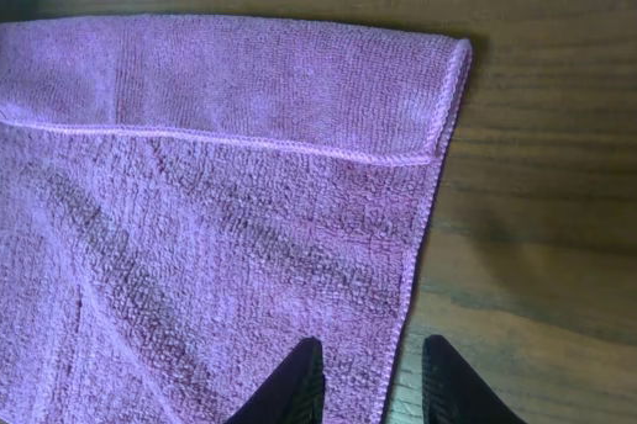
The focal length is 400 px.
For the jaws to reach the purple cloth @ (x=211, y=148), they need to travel 7.6 cm left, 2.2 cm up and 11.8 cm forward.
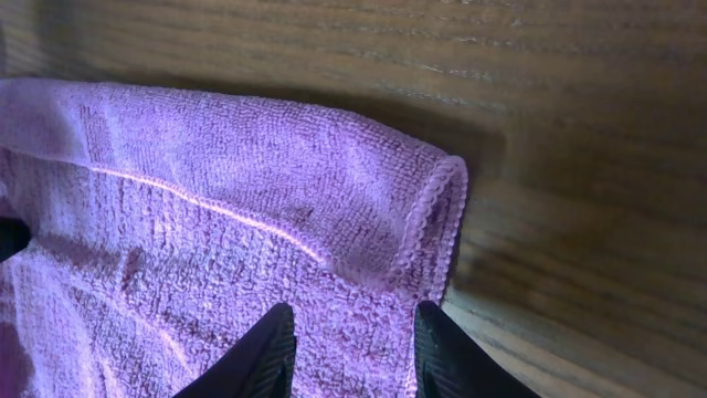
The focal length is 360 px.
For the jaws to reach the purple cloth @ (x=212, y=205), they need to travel 5.4 cm left, 1.0 cm up and 5.3 cm forward.
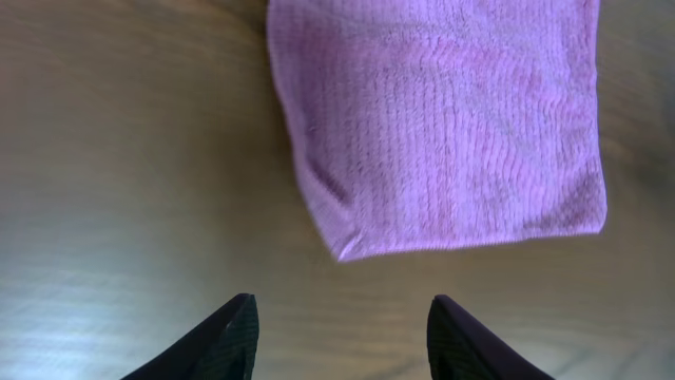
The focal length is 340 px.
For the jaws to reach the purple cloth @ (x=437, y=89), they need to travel 7.0 cm right, 2.9 cm up and 18.3 cm forward.
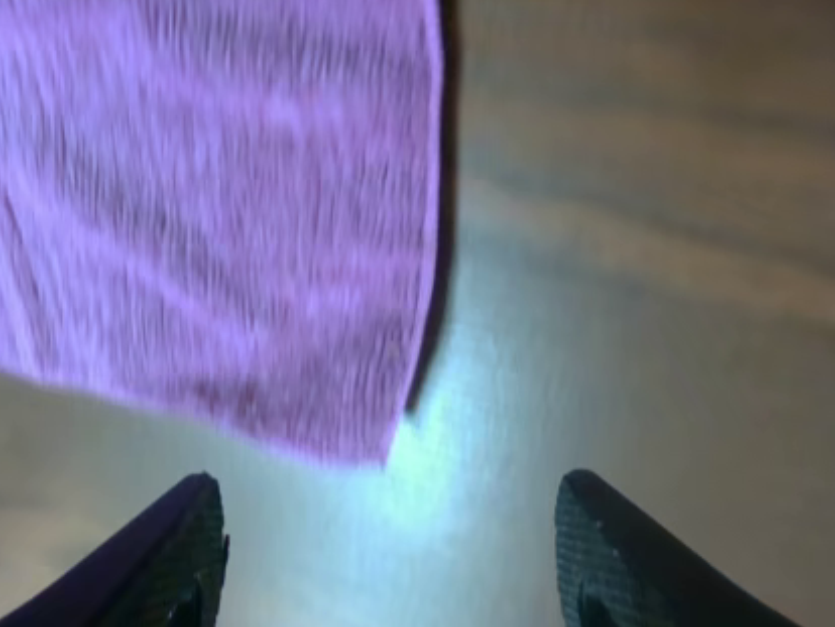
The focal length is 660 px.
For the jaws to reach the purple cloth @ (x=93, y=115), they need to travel 9.9 cm left, 3.0 cm up and 15.3 cm forward.
